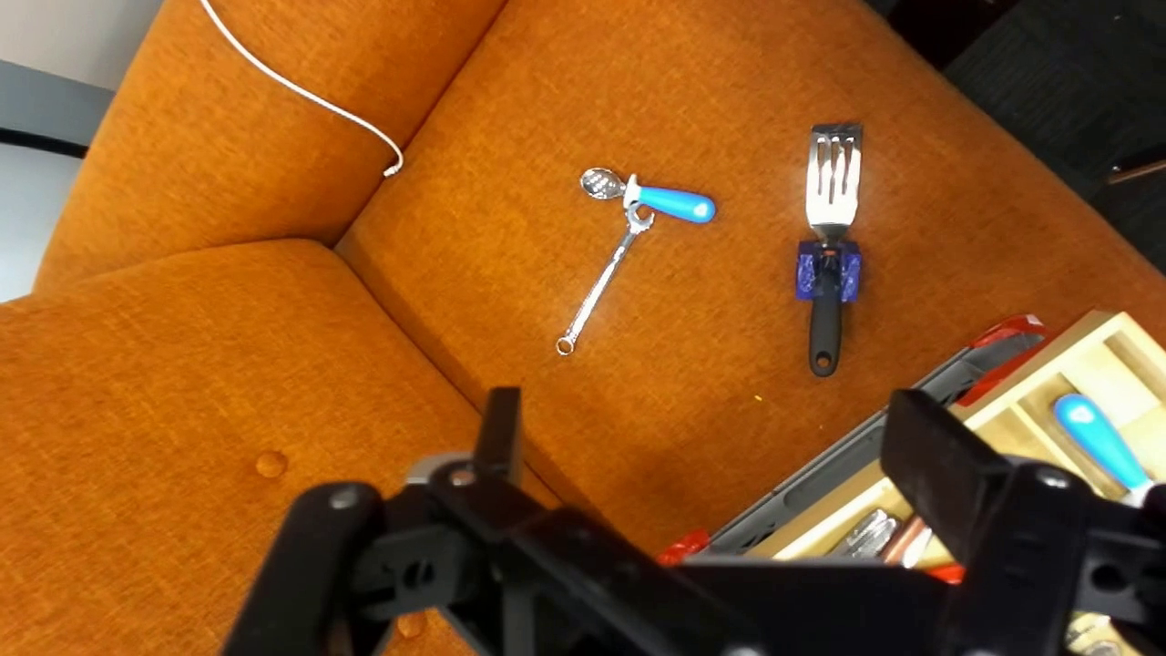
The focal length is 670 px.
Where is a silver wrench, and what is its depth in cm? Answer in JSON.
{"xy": [638, 224], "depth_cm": 66.0}
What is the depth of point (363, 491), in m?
0.111
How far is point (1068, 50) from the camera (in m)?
0.972
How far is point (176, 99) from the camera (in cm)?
63.0
